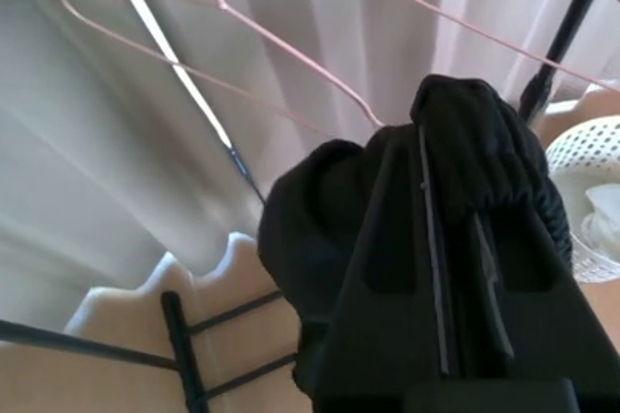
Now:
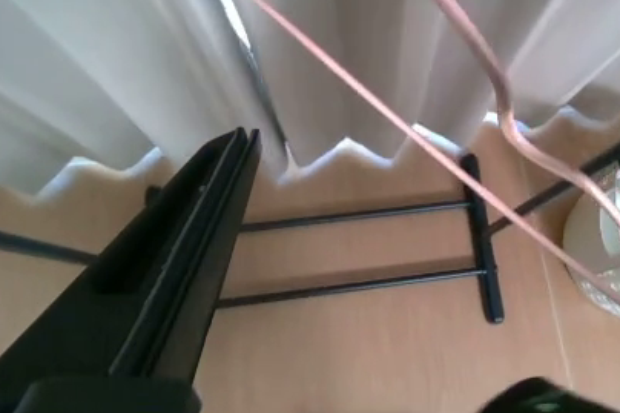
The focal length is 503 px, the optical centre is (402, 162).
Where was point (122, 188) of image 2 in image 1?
[138, 305]
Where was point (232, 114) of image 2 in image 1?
[221, 207]
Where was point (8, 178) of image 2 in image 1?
[38, 321]
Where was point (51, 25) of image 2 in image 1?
[74, 170]
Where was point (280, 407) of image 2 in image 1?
out of view
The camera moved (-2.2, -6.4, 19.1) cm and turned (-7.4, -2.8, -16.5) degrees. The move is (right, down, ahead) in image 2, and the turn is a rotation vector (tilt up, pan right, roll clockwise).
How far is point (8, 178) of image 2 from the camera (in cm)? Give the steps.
Match in image 1: (38, 321)
Lens distortion: small
Without the rotation = (38, 321) rotated by (7.4, 2.8, 16.5) degrees = (61, 149)
Disparity in x = 61 - 8 = 53 px
Pixels from centre = 61 - 402 = -341 px
Depth = (focal length * move right - pixels from centre * move ahead) / disparity = (503 * (-2.2) - (-341) * 19.1) / 53 = (-1106.6 - (-6513.1)) / 53 = 5406.5 / 53 = 102.0 cm
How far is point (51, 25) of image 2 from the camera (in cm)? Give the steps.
Match in image 1: (74, 170)
Lens distortion: small
Without the rotation = (74, 170) rotated by (7.4, 2.8, 16.5) degrees = (122, 17)
Disparity in x = 122 - 51 = 71 px
Pixels from centre = 122 - 402 = -280 px
Depth = (focal length * move right - pixels from centre * move ahead) / disparity = (503 * (-2.2) - (-280) * 19.1) / 71 = (-1106.6 - (-5348)) / 71 = 4241.4 / 71 = 59.7 cm
